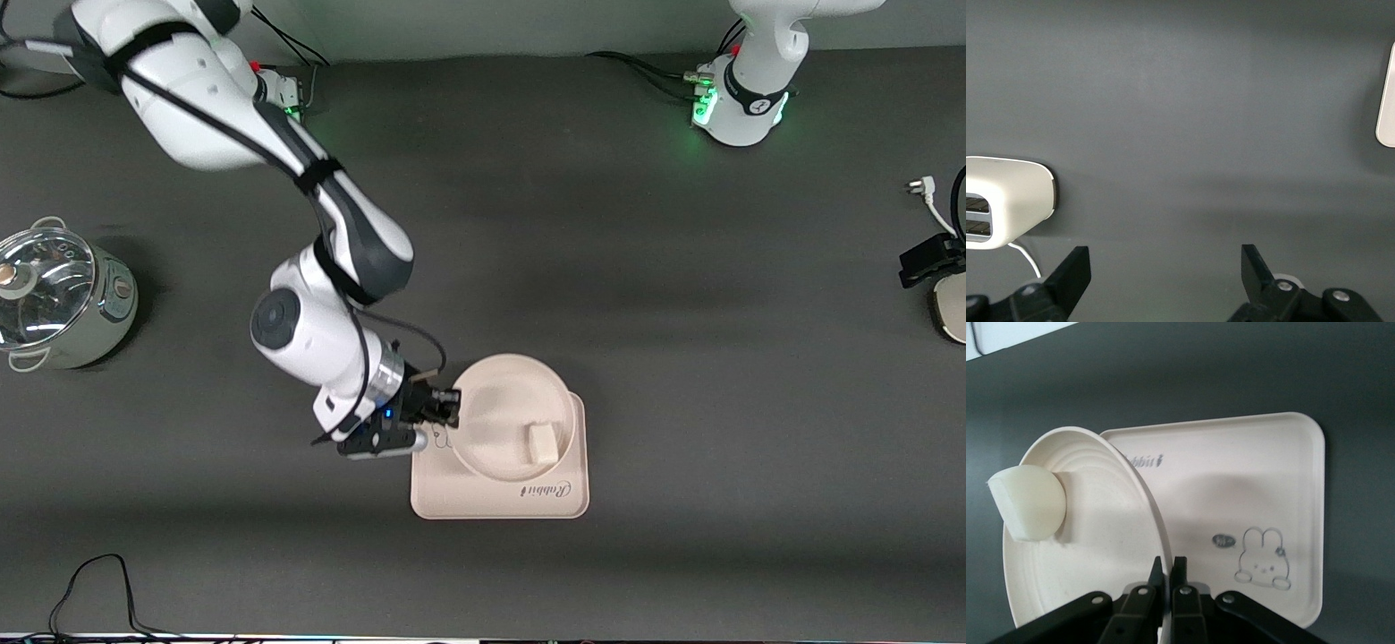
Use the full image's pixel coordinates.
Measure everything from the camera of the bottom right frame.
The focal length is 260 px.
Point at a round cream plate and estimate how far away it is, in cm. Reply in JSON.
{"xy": [1100, 543], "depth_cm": 20.6}
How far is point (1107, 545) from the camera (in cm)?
20.2
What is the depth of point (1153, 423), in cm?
34.8
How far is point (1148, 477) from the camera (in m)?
0.35
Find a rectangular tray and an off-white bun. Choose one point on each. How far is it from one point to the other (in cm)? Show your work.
Rectangular tray: at (1234, 476), depth ~ 29.6 cm
Off-white bun: at (1030, 503), depth ~ 19.5 cm
Gap across the image ~ 17.7 cm
Depth gap = 29.6 - 19.5 = 10.1 cm
Straight-line distance = sqrt(gap across the image**2 + depth gap**2) = sqrt(17.7**2 + 10.1**2) = 20.4 cm
